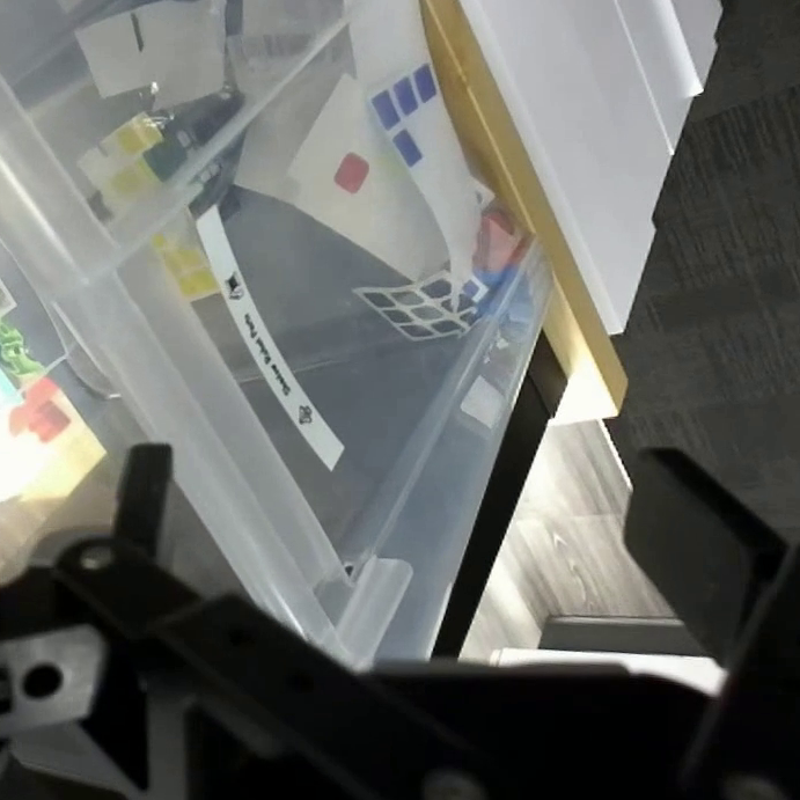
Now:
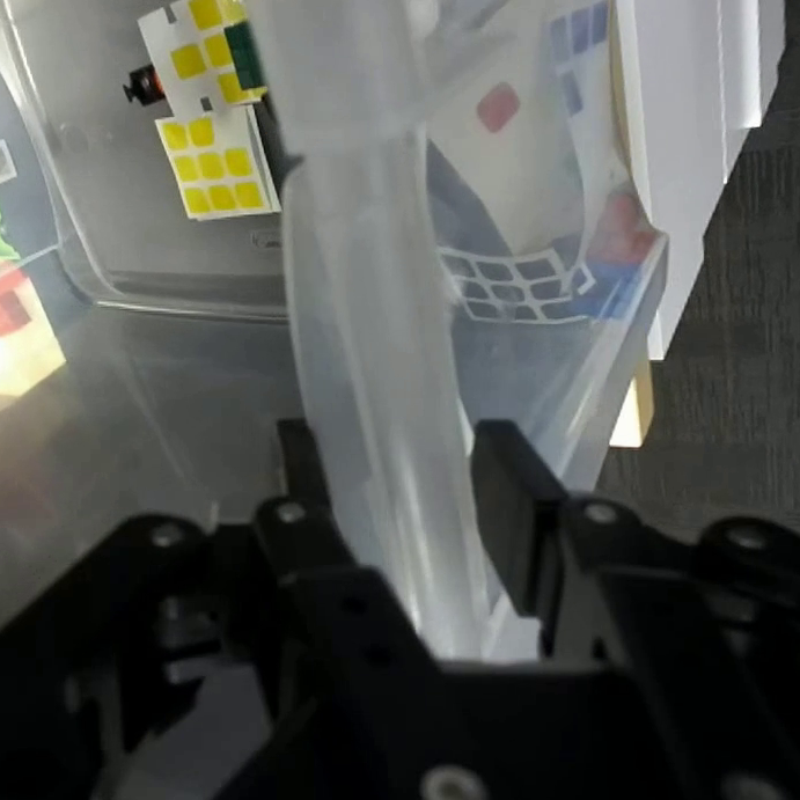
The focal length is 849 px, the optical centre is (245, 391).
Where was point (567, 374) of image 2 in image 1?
[466, 369]
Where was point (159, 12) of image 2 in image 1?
[93, 150]
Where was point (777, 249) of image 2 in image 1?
[780, 194]
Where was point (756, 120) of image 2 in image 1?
[697, 88]
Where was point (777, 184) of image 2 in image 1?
[760, 134]
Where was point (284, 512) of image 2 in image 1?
on the gripper
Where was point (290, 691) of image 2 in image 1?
on the gripper
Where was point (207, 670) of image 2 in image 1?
on the gripper
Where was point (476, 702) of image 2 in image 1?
on the gripper
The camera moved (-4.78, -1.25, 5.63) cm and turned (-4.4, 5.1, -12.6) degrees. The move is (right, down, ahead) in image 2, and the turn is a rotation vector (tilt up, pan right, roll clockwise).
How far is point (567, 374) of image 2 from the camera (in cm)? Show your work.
Match in image 1: (466, 369)
Lens distortion: small
With the camera's turn undone = (466, 369) rotated by (4.4, -5.1, 12.6) degrees = (395, 345)
Disparity in x = 395 − 567 = -172 px
Pixels from centre = 395 − 245 = 150 px
Depth = (focal length × move right − pixels from centre × move ahead) / disparity = (849 × (-4.78) − 150 × 5.63) / (-172) = (-4058.22 − 844.5) / (-172) = -4902.72 / (-172) = 28.5 cm
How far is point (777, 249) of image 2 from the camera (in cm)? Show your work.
Match in image 1: (780, 194)
Lens distortion: small
With the camera's turn undone = (780, 194) rotated by (4.4, -5.1, 12.6) degrees = (722, 247)
Disparity in x = 722 − 777 = -55 px
Pixels from centre = 722 − 245 = 477 px
Depth = (focal length × move right − pixels from centre × move ahead) / disparity = (849 × (-4.78) − 477 × 5.63) / (-55) = (-4058.22 − 2685.51) / (-55) = -6743.73 / (-55) = 122.6 cm
